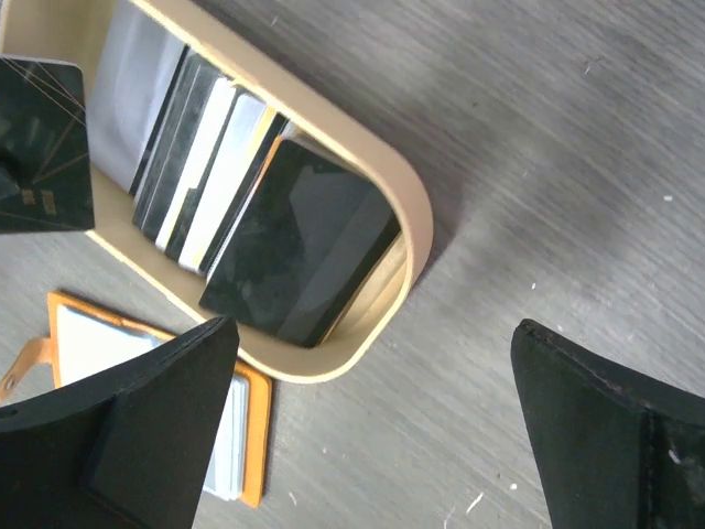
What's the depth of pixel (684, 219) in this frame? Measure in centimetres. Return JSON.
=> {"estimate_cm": 16.2}
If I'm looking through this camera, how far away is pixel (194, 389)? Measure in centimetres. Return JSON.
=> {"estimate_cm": 11.9}
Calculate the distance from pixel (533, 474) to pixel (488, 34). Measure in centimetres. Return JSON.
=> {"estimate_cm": 19.4}
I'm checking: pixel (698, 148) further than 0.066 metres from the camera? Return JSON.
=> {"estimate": true}
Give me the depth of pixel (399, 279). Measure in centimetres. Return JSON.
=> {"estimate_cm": 19.4}
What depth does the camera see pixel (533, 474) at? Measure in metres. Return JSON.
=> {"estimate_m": 0.221}
